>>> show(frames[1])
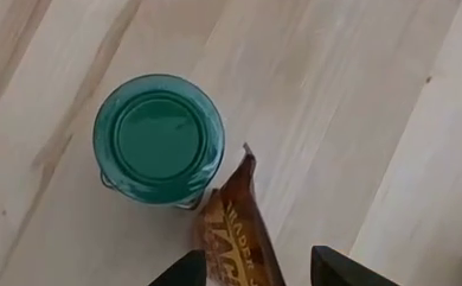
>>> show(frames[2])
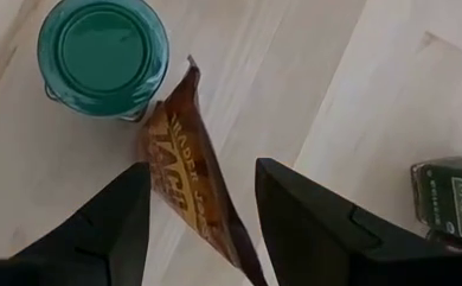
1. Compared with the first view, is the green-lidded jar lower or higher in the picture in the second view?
Higher.
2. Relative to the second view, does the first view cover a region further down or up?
Up.
